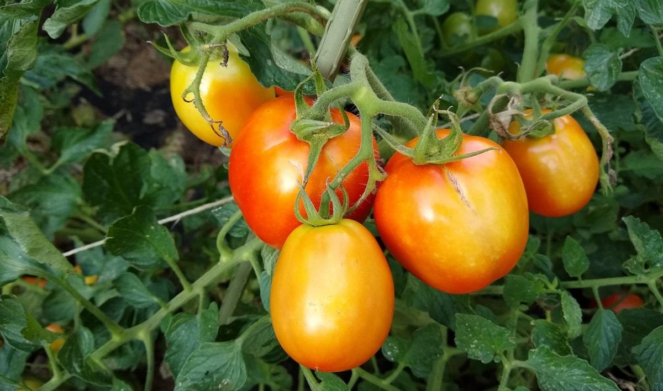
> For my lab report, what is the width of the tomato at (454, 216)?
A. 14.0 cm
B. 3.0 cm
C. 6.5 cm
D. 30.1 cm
C. 6.5 cm
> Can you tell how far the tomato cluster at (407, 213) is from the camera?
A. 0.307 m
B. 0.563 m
A. 0.307 m
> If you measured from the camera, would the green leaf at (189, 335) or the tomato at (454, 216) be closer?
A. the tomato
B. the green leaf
A. the tomato
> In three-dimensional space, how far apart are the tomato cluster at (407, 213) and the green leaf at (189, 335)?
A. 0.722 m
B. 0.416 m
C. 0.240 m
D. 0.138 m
D. 0.138 m
